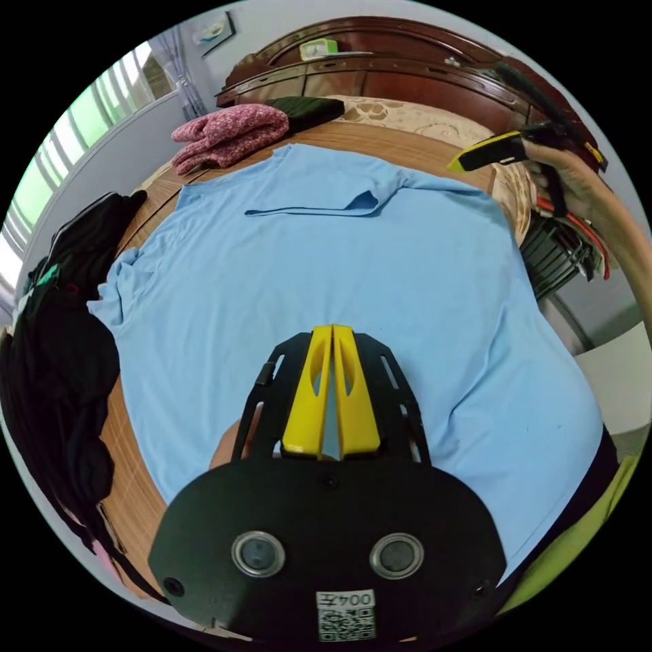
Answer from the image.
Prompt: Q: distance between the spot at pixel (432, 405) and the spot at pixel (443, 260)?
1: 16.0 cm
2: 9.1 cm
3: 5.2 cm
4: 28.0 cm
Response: 1

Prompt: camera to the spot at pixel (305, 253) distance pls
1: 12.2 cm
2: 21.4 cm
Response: 2

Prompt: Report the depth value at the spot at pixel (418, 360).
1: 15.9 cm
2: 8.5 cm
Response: 1

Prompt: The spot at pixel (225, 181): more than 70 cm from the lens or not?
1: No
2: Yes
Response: 1

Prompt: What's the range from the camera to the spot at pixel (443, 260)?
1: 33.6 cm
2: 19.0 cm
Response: 2

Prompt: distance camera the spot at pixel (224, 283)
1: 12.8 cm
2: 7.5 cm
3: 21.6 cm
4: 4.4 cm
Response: 3

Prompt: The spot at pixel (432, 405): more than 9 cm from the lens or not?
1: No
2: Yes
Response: 2

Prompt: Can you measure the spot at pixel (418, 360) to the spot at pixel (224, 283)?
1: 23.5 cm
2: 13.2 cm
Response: 1

